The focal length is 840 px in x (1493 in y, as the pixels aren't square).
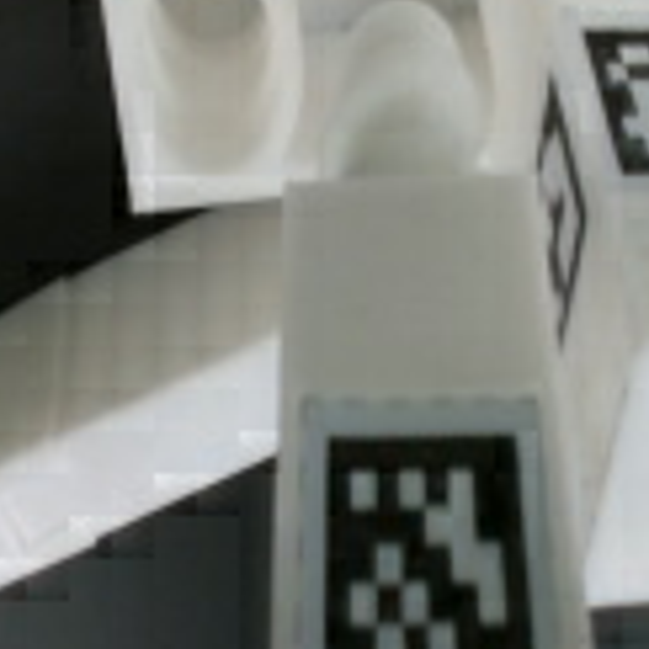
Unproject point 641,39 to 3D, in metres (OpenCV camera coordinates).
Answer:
(0.049, -0.025, 0.129)

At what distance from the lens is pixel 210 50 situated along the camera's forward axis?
0.566ft

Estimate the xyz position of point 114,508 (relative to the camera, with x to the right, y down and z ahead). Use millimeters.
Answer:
(-48, 24, 193)

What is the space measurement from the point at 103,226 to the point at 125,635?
0.093m

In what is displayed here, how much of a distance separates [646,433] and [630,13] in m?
0.044

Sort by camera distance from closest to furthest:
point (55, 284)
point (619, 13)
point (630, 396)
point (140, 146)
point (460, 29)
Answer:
point (630, 396) < point (619, 13) < point (140, 146) < point (460, 29) < point (55, 284)

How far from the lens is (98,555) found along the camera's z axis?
24.8cm

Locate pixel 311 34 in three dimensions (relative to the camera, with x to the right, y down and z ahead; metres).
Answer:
(-0.003, -0.034, 0.180)

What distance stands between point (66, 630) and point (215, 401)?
104 mm

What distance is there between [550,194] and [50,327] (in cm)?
12.1

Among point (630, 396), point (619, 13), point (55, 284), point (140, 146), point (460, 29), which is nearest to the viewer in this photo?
point (630, 396)

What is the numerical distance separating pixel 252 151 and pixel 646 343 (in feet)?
0.263

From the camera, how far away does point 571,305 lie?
0.123 metres

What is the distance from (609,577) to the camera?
0.118 m

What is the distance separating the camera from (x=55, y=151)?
192 mm

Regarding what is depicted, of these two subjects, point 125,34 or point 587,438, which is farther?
point 125,34

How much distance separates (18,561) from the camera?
0.647 feet

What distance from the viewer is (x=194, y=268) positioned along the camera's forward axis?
0.195 m

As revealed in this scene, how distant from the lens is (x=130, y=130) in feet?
0.507

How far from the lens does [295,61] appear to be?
15.5cm

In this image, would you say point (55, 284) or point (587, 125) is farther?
point (55, 284)

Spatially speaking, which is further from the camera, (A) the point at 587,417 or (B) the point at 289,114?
(B) the point at 289,114

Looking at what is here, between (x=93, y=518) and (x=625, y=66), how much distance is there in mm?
128
